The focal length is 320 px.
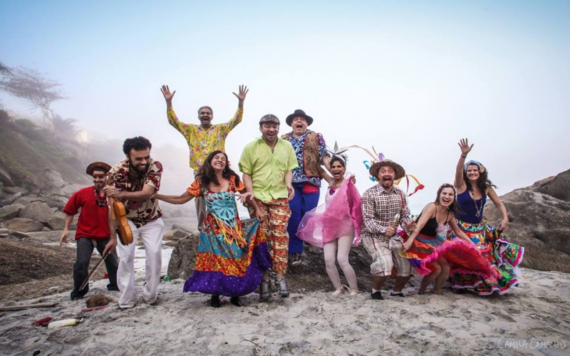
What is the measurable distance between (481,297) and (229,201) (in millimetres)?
3619

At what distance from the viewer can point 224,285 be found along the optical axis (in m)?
3.83

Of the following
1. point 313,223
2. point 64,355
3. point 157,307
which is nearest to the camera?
point 64,355

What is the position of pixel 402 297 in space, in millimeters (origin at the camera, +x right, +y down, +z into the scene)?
(1570, 1599, 4297)

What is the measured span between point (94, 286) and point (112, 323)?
2345 millimetres

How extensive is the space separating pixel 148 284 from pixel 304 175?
2684mm

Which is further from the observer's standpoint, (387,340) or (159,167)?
(159,167)

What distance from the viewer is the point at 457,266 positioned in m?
4.51

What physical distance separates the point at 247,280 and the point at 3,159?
30069 millimetres

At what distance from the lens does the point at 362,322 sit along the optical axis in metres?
3.44

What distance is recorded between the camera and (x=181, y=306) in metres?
4.03

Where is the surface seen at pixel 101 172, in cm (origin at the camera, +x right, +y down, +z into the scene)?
(-277, -8, 488)

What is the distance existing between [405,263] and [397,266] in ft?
0.36

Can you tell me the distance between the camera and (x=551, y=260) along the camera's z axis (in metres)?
6.36

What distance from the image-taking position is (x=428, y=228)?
176 inches

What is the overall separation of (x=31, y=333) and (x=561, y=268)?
840 centimetres

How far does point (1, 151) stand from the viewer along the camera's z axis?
26.4 metres

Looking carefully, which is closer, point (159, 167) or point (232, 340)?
point (232, 340)

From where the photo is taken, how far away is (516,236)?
6.97 m

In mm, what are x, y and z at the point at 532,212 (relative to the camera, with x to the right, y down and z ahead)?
(5644, 788, 7355)

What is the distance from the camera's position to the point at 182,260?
5781 mm

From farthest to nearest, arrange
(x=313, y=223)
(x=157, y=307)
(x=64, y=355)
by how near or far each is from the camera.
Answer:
(x=313, y=223) → (x=157, y=307) → (x=64, y=355)

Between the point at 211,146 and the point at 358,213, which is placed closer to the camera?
the point at 358,213
